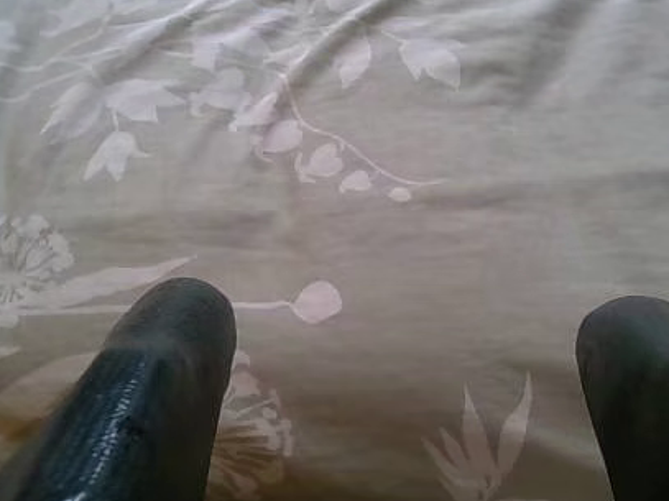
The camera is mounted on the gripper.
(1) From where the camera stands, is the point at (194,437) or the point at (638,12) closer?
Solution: The point at (194,437)
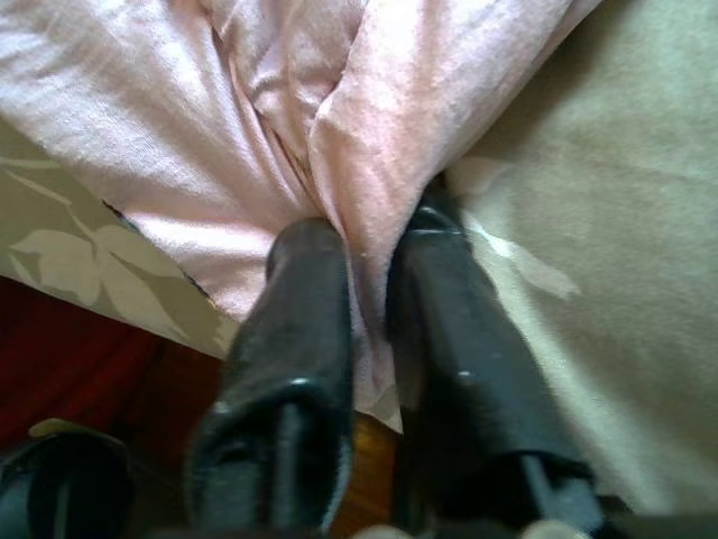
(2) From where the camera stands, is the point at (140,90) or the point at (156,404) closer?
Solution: The point at (140,90)
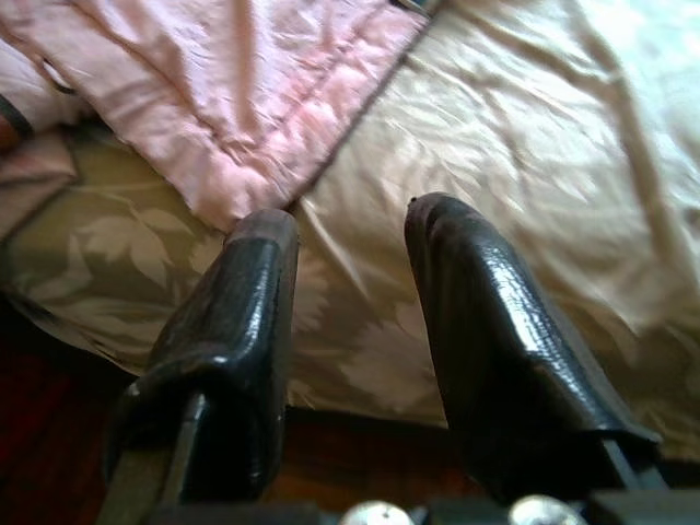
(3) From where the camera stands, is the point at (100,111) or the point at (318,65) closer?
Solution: The point at (100,111)
